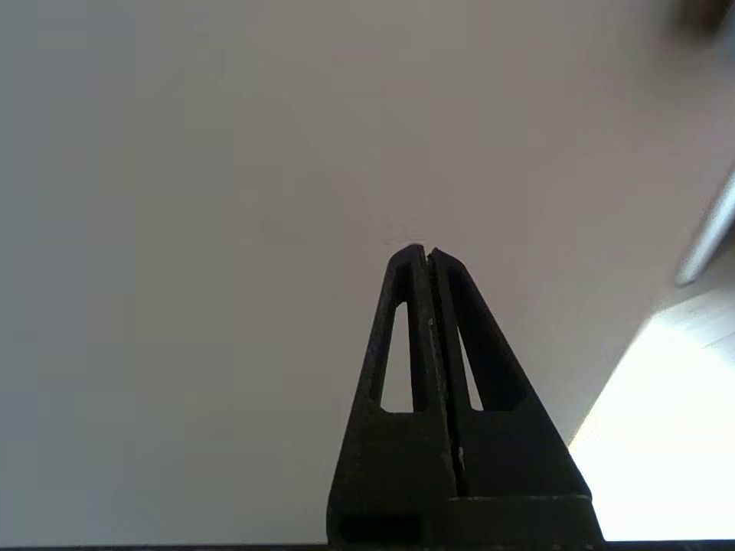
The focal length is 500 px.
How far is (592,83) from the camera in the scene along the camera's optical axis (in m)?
0.291

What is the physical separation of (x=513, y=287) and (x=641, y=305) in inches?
5.73

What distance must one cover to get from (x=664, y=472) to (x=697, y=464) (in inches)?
2.86

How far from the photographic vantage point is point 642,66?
289 millimetres

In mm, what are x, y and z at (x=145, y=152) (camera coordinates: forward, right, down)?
(278, -123, -68)

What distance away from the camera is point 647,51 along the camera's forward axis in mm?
283

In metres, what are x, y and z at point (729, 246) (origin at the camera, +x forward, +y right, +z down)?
(1.384, 1.035, -0.085)

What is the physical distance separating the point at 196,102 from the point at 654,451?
1101mm

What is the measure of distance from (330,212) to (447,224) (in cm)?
8.3

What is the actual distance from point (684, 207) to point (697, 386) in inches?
36.50

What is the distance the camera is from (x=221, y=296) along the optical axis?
1.184 ft

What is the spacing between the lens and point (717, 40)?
0.286 m

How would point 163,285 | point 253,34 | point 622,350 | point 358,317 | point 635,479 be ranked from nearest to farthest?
point 253,34, point 163,285, point 358,317, point 622,350, point 635,479

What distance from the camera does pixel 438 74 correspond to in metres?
0.274

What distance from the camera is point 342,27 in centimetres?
24.9

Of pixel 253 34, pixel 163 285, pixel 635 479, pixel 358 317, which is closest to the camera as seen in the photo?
pixel 253 34

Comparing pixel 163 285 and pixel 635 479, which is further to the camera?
pixel 635 479

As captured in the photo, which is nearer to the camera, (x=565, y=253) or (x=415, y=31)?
(x=415, y=31)

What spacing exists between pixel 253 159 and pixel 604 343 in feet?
1.261

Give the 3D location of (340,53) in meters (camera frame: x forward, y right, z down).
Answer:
(0.258, -0.014, -0.115)

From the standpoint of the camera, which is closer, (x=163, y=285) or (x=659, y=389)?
(x=163, y=285)

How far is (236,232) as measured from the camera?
326 millimetres

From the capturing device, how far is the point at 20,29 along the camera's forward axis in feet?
0.748
